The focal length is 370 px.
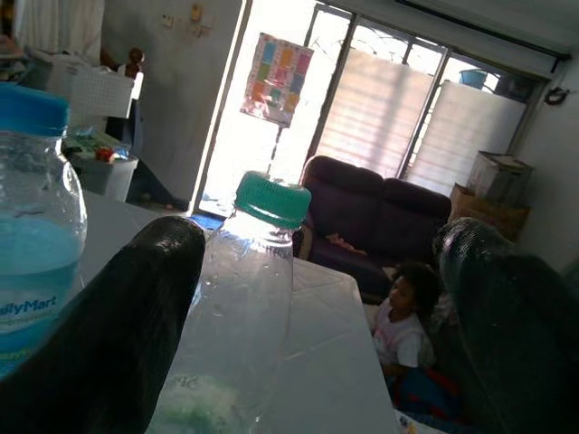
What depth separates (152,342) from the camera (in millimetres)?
67

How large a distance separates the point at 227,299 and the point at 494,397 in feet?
0.320

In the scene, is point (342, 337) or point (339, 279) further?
point (339, 279)

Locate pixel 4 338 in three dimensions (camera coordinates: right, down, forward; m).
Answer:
(-0.124, 0.055, 0.157)

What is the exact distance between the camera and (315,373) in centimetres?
40.6

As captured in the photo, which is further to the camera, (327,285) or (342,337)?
(327,285)

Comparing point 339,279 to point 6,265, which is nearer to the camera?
point 6,265

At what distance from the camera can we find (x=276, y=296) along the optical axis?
15.0cm

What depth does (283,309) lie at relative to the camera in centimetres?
15.4

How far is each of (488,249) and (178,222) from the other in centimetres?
7.3

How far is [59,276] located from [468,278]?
0.560ft

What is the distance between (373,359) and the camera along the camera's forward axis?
18.43 inches

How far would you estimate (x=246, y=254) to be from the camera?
149 mm

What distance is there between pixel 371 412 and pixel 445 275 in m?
0.333

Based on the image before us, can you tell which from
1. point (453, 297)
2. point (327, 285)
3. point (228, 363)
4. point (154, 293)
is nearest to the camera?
point (154, 293)

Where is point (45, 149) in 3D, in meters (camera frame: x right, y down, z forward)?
(-0.109, -0.028, 0.160)

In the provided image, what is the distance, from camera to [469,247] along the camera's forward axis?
0.282 feet

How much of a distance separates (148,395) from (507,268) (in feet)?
0.243

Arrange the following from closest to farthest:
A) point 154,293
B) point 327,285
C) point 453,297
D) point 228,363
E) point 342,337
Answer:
1. point 154,293
2. point 453,297
3. point 228,363
4. point 342,337
5. point 327,285

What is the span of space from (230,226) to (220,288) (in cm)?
2.6

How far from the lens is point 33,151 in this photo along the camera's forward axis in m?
0.157

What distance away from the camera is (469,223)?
3.69 inches

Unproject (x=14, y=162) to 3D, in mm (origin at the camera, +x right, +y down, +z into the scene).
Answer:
(-117, -21, 153)
